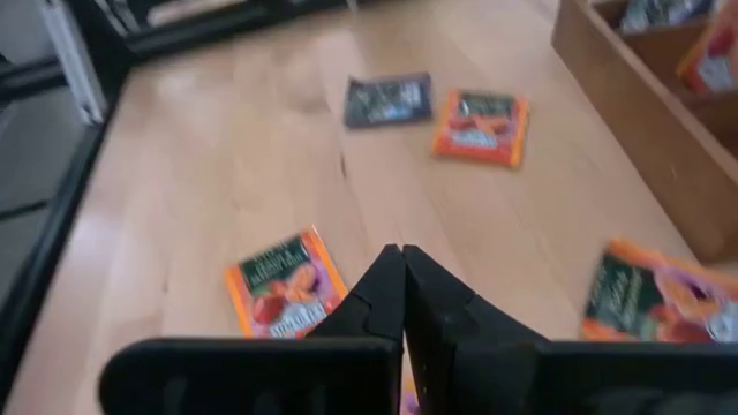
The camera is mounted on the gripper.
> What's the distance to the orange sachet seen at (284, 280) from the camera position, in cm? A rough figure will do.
23 cm.
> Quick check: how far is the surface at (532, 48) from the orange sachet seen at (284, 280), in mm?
305 mm.
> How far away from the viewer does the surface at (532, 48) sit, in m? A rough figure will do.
0.35 m.
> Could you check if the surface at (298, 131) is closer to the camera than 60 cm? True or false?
True.
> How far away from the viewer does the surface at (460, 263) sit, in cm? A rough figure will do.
22 cm.
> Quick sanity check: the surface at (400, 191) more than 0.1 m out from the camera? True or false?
True.
